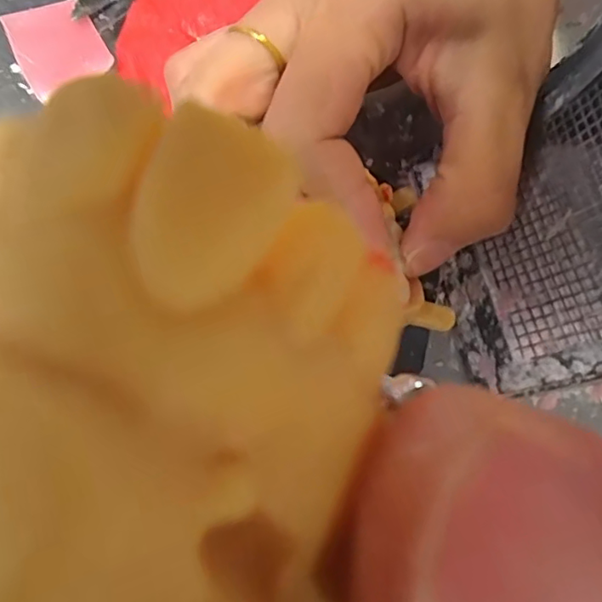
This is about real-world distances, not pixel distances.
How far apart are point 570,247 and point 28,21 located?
0.209 metres

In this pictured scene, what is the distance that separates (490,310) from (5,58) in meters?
0.196

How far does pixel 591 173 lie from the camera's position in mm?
153

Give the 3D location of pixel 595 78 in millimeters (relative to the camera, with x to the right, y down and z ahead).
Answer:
(81, -62, 148)

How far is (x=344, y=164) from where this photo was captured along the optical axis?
13.3 centimetres

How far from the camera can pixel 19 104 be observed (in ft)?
0.661

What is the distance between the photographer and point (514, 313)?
17.6 cm

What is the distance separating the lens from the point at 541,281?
170 mm

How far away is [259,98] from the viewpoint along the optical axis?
0.135 meters

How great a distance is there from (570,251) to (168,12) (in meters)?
0.165

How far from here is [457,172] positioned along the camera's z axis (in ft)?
0.456

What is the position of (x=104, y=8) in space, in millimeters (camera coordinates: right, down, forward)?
(-79, -118, 212)

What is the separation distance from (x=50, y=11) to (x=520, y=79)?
17.9 centimetres

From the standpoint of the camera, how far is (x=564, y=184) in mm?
161

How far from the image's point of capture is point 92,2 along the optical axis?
209mm

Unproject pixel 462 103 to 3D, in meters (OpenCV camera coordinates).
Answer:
(0.042, -0.052, 0.141)

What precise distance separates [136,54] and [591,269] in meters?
0.166
